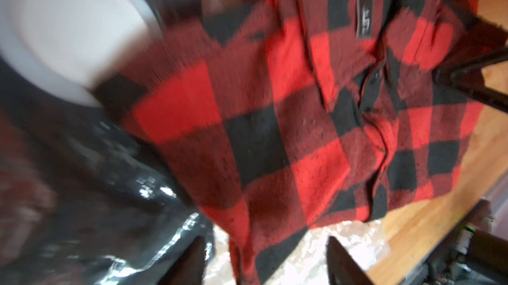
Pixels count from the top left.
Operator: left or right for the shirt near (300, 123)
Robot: right
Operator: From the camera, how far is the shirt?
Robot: 12.1 centimetres
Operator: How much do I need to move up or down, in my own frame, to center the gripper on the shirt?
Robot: up by 4.1 centimetres
